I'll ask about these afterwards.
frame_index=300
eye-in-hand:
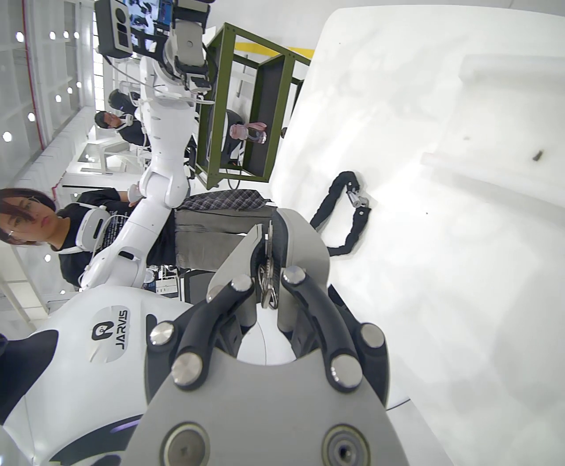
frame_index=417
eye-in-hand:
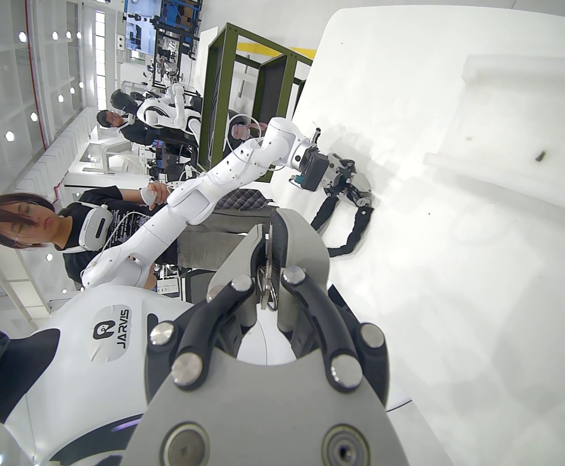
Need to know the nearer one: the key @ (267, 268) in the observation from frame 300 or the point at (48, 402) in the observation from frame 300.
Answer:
key @ (267, 268) in the observation from frame 300
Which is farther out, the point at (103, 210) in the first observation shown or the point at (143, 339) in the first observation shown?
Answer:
point at (103, 210) in the first observation shown
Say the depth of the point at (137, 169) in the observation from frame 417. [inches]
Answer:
224.3
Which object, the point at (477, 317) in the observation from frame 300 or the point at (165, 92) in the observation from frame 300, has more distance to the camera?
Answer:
point at (165, 92) in the observation from frame 300
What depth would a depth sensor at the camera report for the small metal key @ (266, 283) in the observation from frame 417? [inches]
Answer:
4.5
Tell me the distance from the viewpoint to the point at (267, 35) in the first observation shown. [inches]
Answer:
81.2
